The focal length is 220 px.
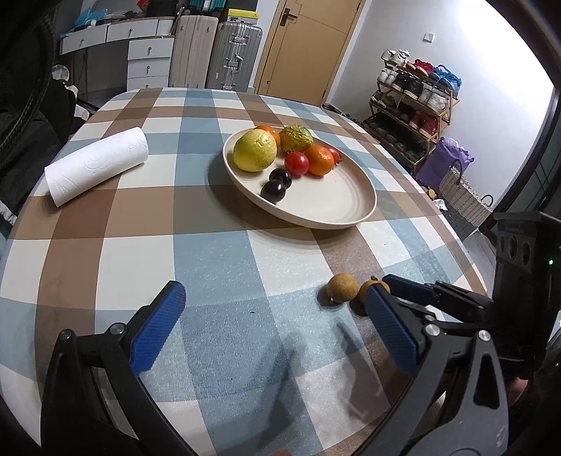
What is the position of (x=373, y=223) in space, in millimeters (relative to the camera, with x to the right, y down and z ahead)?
(153, 4, 310)

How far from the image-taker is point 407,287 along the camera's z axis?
6.10 inches

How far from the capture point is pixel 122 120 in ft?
1.065

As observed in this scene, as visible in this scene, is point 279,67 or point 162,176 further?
point 279,67

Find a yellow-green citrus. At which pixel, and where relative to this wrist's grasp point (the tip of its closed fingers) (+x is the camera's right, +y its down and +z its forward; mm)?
(254, 150), offset (-25, -123, 131)

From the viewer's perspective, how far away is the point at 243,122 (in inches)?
16.76

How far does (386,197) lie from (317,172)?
0.534 feet

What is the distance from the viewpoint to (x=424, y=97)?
1.275 meters

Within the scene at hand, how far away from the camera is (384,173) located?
1.526 feet

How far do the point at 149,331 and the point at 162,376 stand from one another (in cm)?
9.0

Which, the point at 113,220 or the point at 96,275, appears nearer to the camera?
the point at 96,275

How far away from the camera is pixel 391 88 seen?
1525mm

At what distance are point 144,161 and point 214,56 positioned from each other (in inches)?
70.31

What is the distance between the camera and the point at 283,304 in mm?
186

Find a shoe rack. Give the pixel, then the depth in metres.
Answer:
(417, 102), 1.353 metres

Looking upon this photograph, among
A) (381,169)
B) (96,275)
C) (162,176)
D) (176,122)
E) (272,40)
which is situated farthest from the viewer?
(272,40)

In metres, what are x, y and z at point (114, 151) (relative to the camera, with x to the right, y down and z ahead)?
(-0.198, -0.086, 0.202)

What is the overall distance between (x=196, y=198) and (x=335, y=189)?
0.682 feet

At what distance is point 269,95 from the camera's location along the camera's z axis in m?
2.417

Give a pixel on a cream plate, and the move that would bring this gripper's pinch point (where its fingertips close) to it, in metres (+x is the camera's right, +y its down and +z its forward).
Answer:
[336, 207], offset (0.087, -0.054, 0.167)

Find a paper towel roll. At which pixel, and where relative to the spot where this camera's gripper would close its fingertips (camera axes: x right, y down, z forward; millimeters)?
(96, 164), offset (-212, -102, 54)
